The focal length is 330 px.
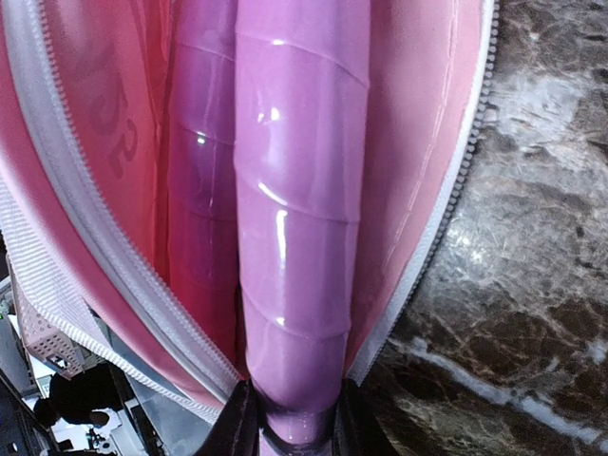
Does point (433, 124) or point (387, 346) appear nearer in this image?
point (433, 124)

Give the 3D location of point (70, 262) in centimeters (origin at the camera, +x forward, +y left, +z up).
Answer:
(6.4, 5.3, -0.8)

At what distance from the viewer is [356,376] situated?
8.9cm

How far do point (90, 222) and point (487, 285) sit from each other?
8.9cm

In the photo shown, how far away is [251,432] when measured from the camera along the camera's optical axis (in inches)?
2.64

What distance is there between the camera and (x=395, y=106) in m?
0.067

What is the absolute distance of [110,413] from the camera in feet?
6.192

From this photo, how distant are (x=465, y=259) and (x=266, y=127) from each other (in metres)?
0.050

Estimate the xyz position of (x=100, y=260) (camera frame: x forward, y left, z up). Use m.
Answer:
(0.067, 0.046, -0.007)

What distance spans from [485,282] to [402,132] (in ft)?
0.125

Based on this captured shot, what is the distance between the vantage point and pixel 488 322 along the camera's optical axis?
6.3cm

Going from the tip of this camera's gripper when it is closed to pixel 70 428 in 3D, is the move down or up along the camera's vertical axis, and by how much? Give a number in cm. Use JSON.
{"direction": "down", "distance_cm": 189.3}

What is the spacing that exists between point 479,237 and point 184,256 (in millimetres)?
77

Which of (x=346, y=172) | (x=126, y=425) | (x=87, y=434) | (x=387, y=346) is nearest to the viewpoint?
(x=346, y=172)

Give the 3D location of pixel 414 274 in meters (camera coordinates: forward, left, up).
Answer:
(0.072, -0.028, -0.011)

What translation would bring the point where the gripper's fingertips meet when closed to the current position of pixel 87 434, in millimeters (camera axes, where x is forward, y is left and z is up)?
(1787, 1664, -1598)

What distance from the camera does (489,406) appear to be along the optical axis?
0.064 meters

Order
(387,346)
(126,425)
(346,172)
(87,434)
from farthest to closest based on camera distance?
(87,434)
(126,425)
(387,346)
(346,172)

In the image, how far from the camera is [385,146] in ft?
0.234

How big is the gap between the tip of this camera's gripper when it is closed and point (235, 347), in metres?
0.025

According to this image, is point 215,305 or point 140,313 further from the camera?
point 215,305

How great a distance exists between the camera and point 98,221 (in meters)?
0.065

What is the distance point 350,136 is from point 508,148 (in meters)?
0.032

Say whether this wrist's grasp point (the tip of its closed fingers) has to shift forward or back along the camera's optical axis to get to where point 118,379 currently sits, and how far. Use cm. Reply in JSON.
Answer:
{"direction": "forward", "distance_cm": 47.4}

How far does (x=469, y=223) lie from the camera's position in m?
0.063

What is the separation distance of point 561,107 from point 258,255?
0.219ft

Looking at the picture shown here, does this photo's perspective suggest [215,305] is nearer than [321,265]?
No
